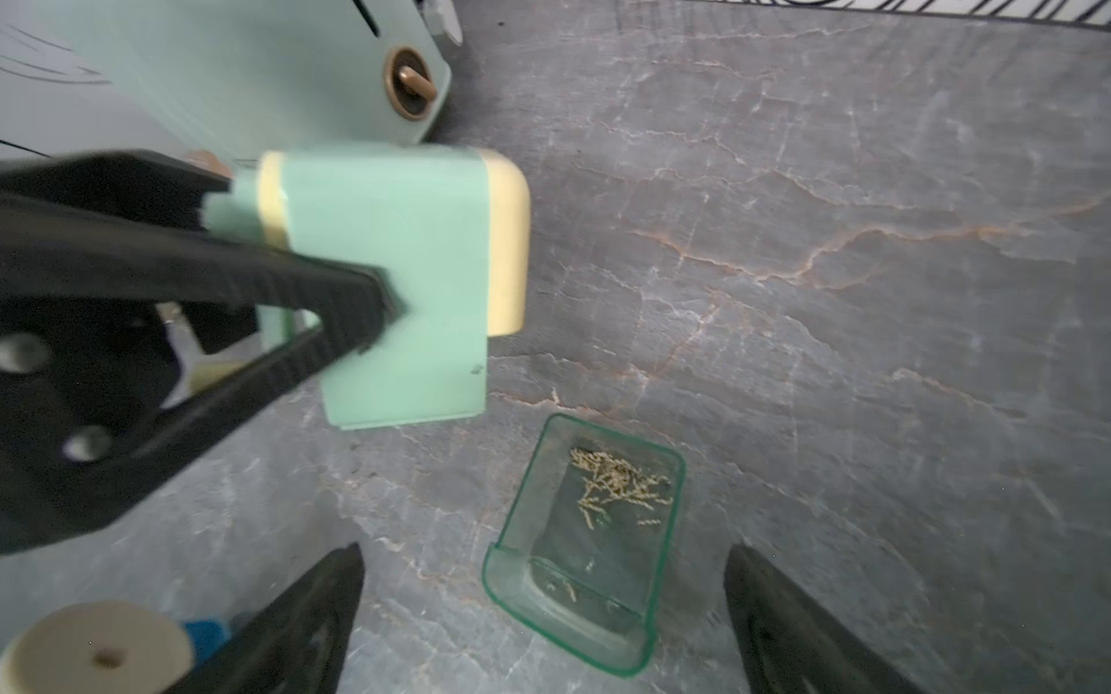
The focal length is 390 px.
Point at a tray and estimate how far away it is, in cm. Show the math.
Pixel: (534, 523)
Edges: (507, 516), (664, 569)
Size in pixels = √((664 - 507)² + (569 - 516)²) = 166 px
Physical size ≈ 6.4 cm
Distance = focal length · physical size / size in pixels = 390 · 6.4 / 166 = 15.0 cm
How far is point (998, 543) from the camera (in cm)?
11.4
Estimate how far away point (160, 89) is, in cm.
24.8
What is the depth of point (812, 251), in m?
0.169
